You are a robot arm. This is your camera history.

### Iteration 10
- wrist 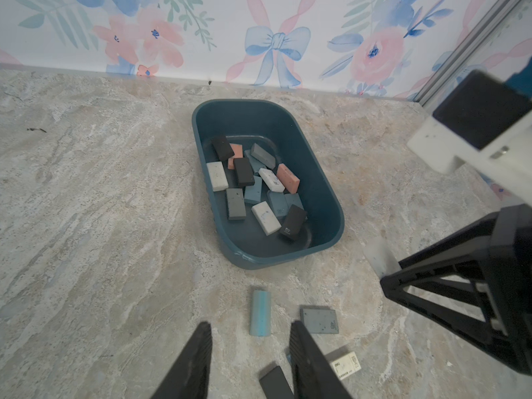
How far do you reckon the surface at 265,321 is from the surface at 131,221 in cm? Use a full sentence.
The vector from the surface at 265,321 to the surface at 131,221 has a length of 20.0 centimetres.

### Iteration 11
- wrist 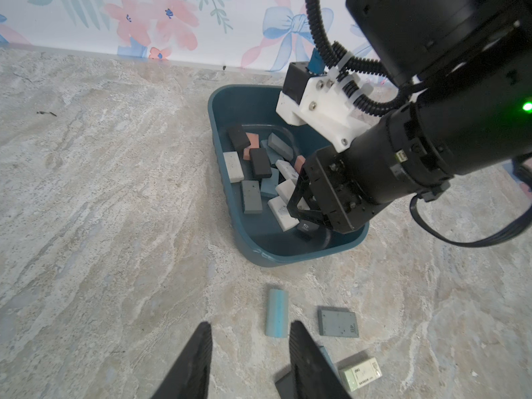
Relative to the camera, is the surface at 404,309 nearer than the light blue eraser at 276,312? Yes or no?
no

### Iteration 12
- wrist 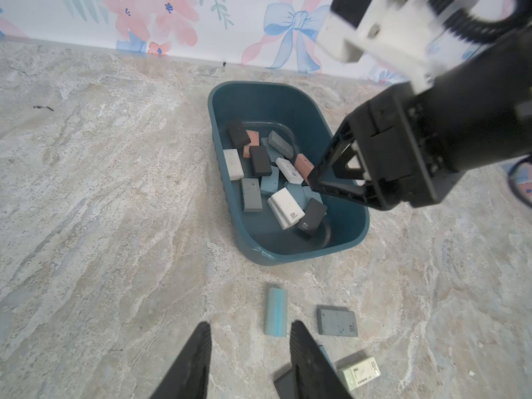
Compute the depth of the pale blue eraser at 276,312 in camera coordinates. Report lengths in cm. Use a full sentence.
The scene depth at the pale blue eraser at 276,312 is 23.8 centimetres.
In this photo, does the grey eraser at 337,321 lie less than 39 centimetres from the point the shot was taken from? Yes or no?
yes
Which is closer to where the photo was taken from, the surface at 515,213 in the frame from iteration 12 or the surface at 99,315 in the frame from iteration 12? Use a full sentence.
From the camera's viewpoint, the closer of the surface at 515,213 in the frame from iteration 12 and the surface at 99,315 in the frame from iteration 12 is the surface at 99,315 in the frame from iteration 12.
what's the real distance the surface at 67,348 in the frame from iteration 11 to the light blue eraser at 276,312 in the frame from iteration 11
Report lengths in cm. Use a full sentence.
From the surface at 67,348 in the frame from iteration 11 to the light blue eraser at 276,312 in the frame from iteration 11 it is 19.5 centimetres.
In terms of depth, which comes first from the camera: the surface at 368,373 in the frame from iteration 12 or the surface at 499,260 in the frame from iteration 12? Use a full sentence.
In the comparison between the surface at 368,373 in the frame from iteration 12 and the surface at 499,260 in the frame from iteration 12, the closer to the camera is the surface at 368,373 in the frame from iteration 12.
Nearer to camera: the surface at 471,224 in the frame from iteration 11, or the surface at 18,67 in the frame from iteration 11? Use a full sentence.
Of the surface at 471,224 in the frame from iteration 11 and the surface at 18,67 in the frame from iteration 11, the one in front from the camera's view is the surface at 18,67 in the frame from iteration 11.
